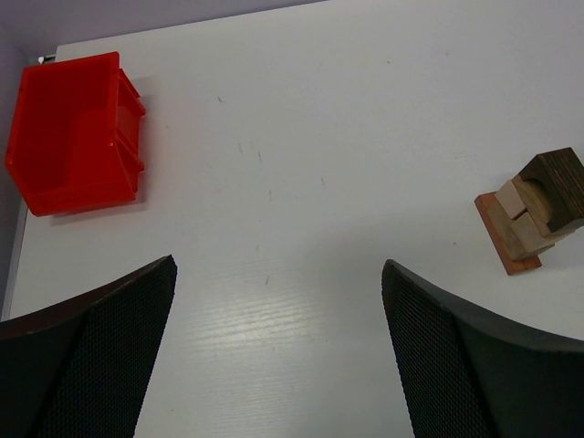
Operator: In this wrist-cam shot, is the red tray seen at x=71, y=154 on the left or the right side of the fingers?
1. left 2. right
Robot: 1. left
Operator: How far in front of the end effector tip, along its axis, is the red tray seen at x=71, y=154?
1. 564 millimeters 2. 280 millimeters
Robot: 2. 280 millimeters
